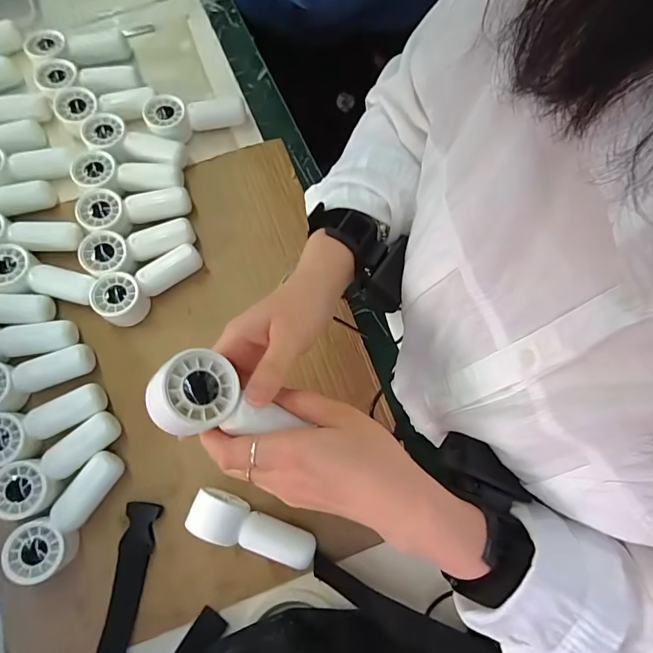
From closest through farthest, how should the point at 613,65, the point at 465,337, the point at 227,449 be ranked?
the point at 613,65 → the point at 227,449 → the point at 465,337

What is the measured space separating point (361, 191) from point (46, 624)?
455 millimetres

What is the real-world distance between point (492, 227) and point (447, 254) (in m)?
0.036

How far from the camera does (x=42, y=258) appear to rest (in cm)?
43.4

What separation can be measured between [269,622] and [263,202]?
402mm

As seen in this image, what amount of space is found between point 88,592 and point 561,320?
0.432 metres

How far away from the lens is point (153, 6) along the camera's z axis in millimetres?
531

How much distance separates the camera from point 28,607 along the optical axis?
359 millimetres

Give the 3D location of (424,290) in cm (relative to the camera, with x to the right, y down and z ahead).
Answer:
(7.0, -2.6, 29.4)

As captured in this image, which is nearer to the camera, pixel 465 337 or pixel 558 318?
pixel 558 318

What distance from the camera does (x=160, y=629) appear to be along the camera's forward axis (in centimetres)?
35.2

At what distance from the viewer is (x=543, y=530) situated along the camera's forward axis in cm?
25.4

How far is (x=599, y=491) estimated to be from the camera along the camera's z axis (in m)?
0.226

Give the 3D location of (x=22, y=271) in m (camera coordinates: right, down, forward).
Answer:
(-0.301, -0.054, 0.407)

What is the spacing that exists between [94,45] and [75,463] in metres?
0.482

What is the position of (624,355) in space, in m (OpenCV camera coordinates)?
(0.140, 0.013, 0.193)

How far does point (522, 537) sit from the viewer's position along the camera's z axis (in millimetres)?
241

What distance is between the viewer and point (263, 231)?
45.1cm

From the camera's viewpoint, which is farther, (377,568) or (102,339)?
(102,339)

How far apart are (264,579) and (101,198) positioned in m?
0.404

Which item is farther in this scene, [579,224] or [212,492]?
[212,492]

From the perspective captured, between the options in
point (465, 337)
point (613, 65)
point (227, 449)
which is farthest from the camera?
point (465, 337)

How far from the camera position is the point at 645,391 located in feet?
0.616
